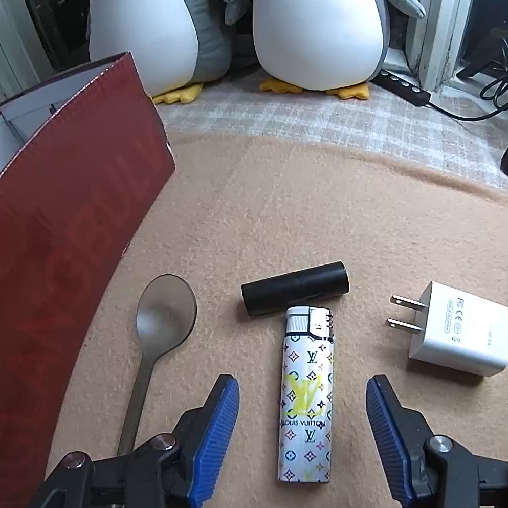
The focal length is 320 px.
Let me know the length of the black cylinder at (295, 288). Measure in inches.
2.1 in.
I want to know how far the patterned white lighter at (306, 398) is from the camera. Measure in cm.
13.4 cm.
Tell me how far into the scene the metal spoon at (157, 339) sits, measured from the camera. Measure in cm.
15.2 cm.
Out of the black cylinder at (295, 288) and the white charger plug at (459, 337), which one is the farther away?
The black cylinder.
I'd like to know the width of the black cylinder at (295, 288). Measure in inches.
0.7 in.
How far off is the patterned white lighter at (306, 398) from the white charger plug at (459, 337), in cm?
7.4 cm.
